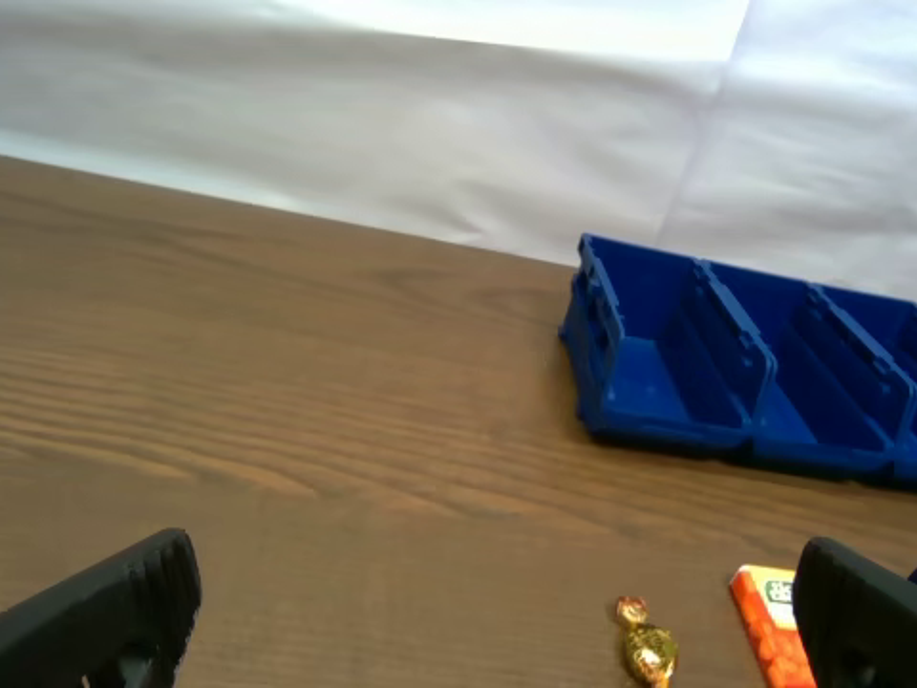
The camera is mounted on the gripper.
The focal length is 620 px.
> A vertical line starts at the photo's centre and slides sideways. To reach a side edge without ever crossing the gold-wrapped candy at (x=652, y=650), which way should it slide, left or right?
left
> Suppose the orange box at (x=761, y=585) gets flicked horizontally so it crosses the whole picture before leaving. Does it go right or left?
left
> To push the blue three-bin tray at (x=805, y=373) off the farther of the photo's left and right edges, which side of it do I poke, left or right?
right
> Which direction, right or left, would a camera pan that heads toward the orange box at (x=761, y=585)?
right
